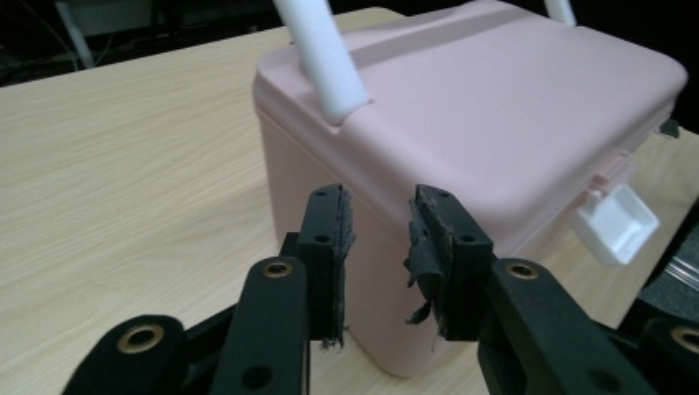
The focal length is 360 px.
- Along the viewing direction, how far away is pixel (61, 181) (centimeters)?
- roughly 31.4 cm
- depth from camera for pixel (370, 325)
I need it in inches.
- roughly 7.7 in
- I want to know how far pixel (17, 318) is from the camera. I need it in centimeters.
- roughly 22.5 cm
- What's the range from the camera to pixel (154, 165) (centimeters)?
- roughly 33.8 cm
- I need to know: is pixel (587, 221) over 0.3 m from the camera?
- no
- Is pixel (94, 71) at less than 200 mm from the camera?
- no
